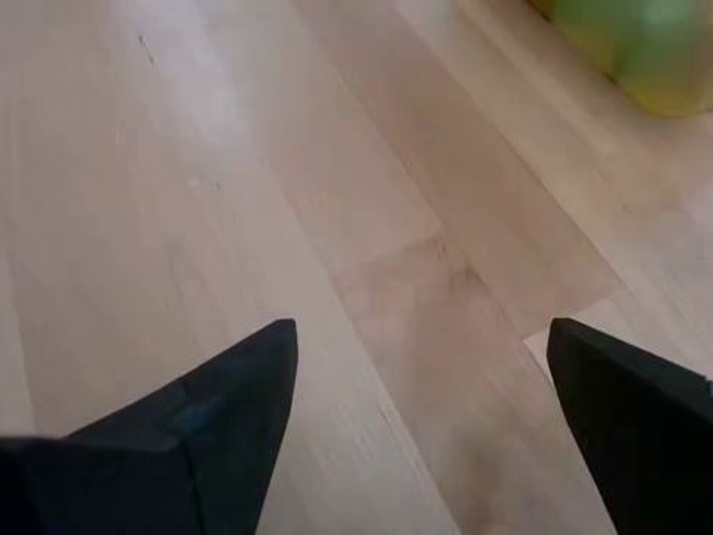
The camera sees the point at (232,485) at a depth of 7.7 cm.
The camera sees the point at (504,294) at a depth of 16.3 cm.
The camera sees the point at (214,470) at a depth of 7.1 cm.
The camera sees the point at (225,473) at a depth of 7.5 cm.
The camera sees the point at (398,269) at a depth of 16.7 cm.
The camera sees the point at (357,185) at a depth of 18.6 cm.
